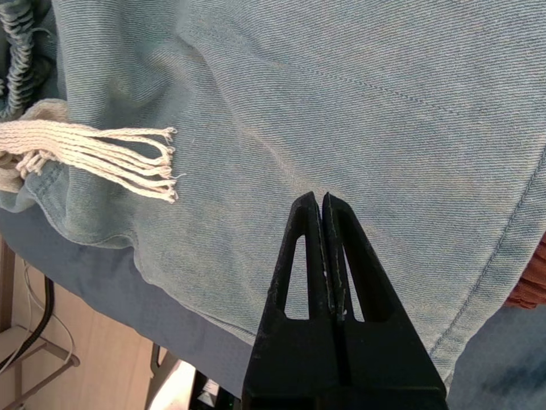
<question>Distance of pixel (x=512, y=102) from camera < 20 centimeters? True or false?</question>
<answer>True</answer>
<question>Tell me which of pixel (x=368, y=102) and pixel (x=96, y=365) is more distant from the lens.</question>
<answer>Pixel (x=96, y=365)</answer>
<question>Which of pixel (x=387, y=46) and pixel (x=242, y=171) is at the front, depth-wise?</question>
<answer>Pixel (x=387, y=46)</answer>
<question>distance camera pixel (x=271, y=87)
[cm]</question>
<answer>18.6 centimeters</answer>
